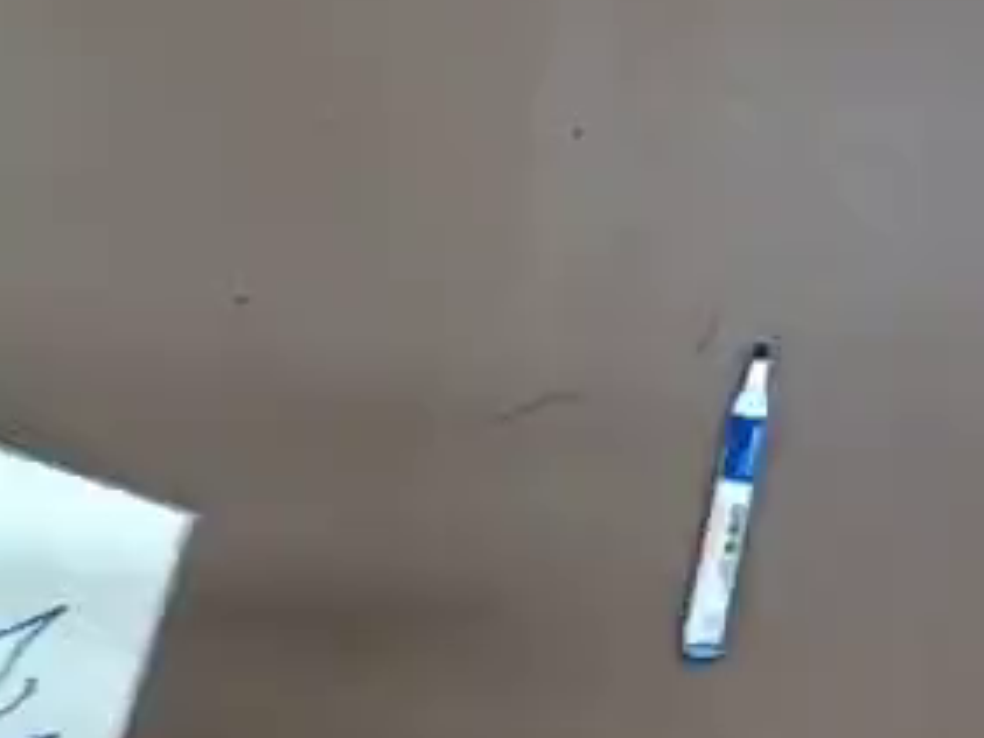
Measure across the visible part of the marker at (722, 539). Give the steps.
Physical size ≈ 13.4 cm
Endpoints: (700, 658), (759, 345)
Size in pixels = √((759 - 700)² + (658 - 345)²) = 319 px
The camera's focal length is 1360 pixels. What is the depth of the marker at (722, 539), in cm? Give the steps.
Distance = focal length × physical size / size in pixels = 1360 × 13.4 / 319 = 57.1 cm
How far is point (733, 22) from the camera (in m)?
0.55
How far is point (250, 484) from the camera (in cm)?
57.4
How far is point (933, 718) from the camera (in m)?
0.59
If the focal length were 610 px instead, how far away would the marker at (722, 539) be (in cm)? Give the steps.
Distance = focal length × physical size / size in pixels = 610 × 13.4 / 319 = 25.6 cm
